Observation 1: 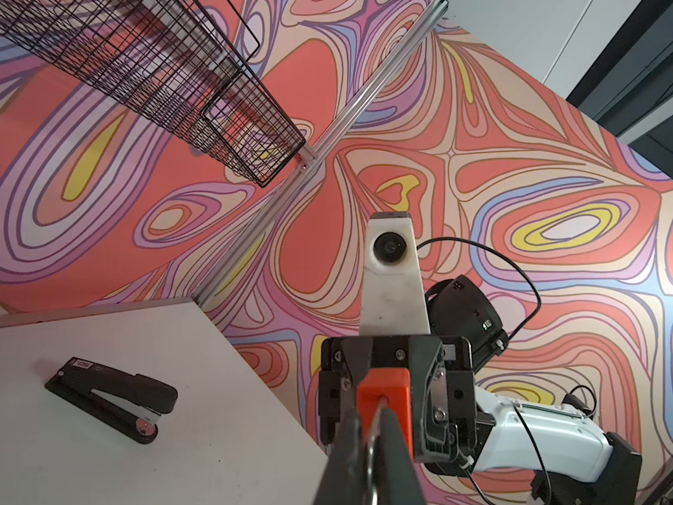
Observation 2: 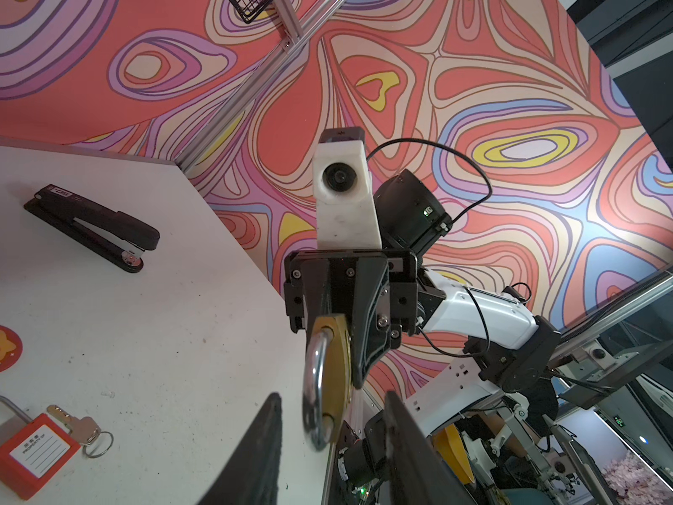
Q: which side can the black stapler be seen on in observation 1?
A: Left.
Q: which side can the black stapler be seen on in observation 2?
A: Left.
